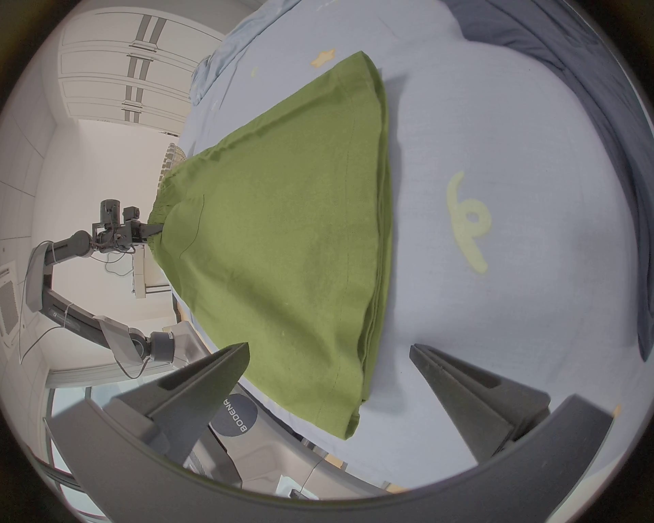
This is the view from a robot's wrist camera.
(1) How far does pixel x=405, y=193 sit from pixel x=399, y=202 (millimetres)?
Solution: approx 6 millimetres
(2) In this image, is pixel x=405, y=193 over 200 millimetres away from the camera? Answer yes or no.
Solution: No
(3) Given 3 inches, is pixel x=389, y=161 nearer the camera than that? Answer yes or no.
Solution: No
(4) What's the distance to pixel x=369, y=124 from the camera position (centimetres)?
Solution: About 10.2 centimetres from the camera.
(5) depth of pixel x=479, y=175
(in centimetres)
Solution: Roughly 6.8 centimetres from the viewpoint.
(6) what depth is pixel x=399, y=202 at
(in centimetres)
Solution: It's about 9.5 centimetres away.
